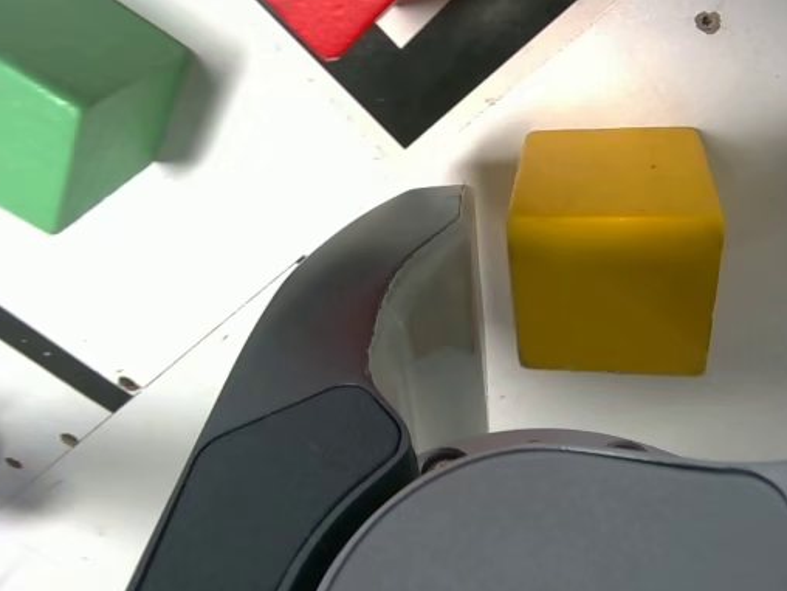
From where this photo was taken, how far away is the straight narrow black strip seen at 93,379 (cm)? 24.0 cm
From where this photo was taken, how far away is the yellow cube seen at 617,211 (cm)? 11.3 cm
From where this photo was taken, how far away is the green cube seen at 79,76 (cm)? 12.4 cm
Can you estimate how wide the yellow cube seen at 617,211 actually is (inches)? 1.5 in
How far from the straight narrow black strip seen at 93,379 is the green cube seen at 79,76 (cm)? 16.1 cm
